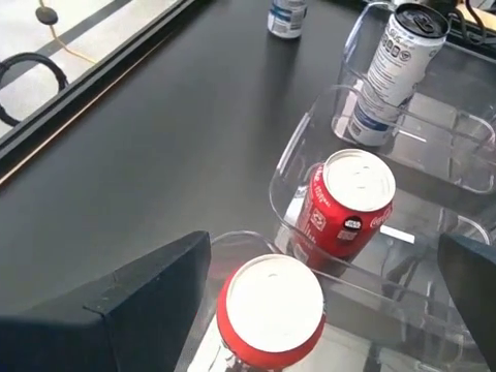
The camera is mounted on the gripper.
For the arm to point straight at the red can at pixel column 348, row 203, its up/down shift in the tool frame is 33 millimetres down.
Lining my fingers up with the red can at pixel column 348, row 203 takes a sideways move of 24 millimetres right.
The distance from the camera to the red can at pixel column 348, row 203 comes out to 233 millimetres.
